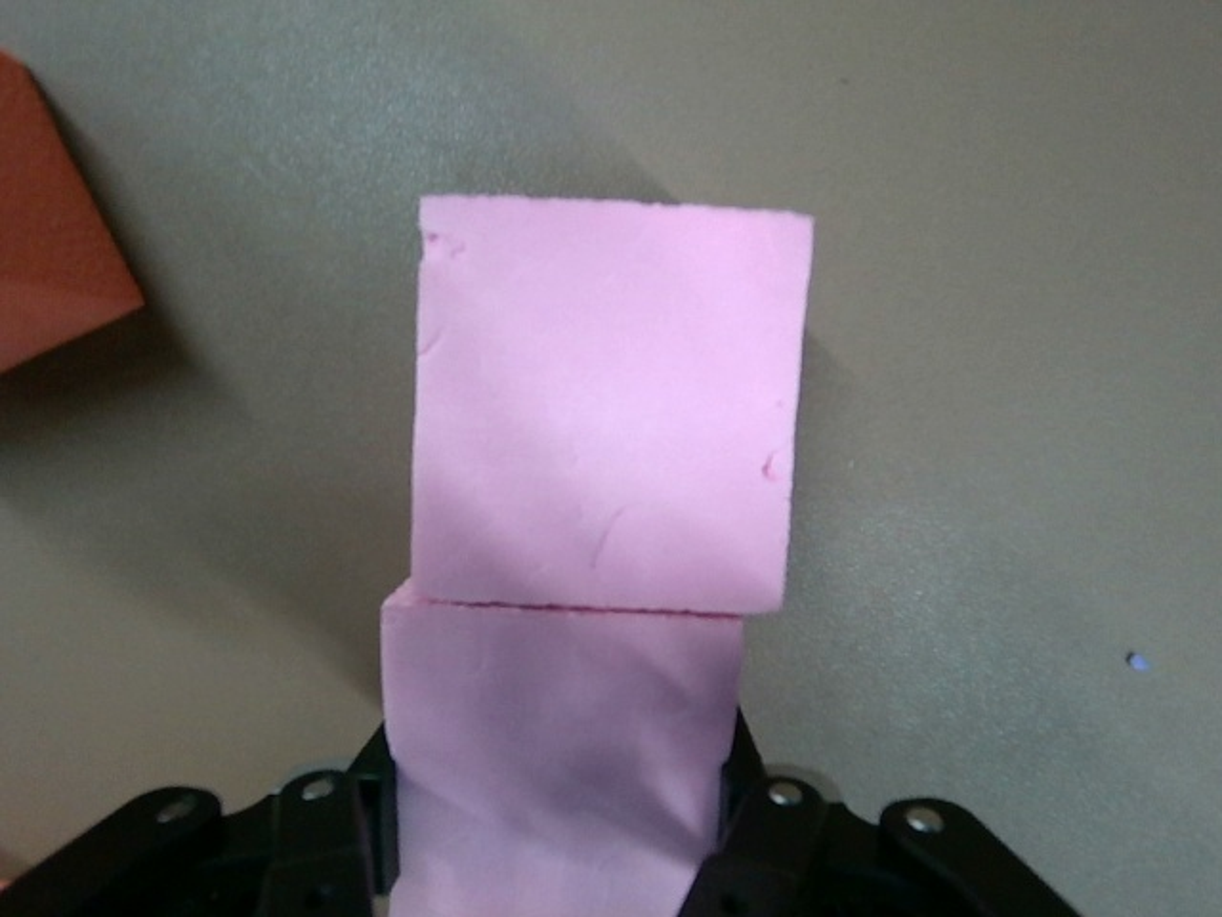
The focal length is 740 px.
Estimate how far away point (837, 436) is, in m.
0.175
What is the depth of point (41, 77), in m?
0.166
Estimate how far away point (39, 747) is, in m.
0.186
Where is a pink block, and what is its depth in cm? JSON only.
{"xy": [608, 348], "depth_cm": 11.3}
